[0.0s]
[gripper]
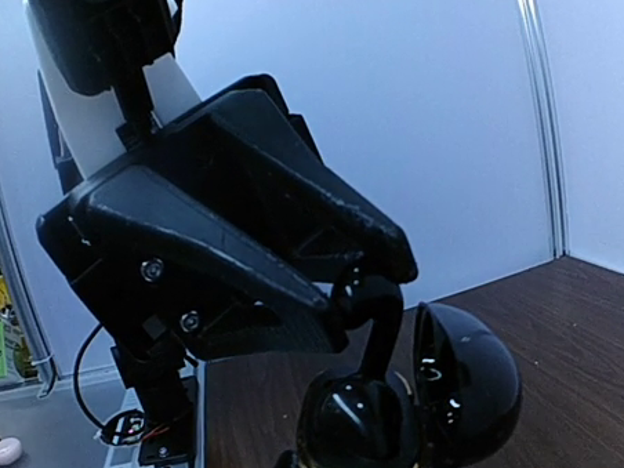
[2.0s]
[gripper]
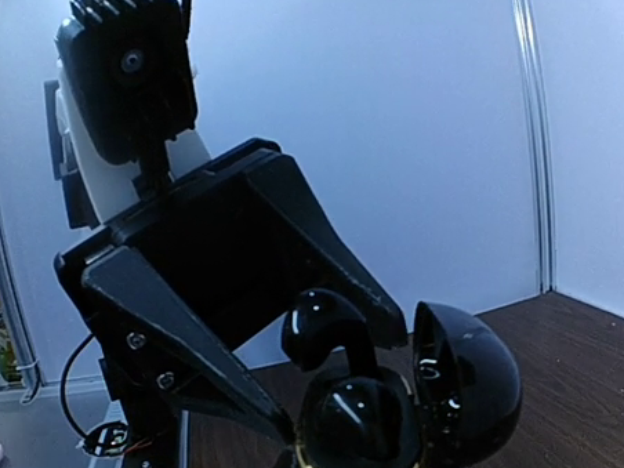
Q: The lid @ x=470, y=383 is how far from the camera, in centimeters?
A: Approx. 9.1 cm
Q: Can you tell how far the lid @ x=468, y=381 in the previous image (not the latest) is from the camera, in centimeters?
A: Approx. 8.4 cm
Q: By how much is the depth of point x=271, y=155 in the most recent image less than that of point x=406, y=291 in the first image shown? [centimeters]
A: 66.0 cm
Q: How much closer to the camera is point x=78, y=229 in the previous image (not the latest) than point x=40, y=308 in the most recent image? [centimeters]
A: 56.8 cm
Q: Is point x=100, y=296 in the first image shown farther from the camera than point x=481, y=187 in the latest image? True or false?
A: False
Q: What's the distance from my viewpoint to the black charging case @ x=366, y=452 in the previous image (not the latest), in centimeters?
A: Approx. 6.8 cm
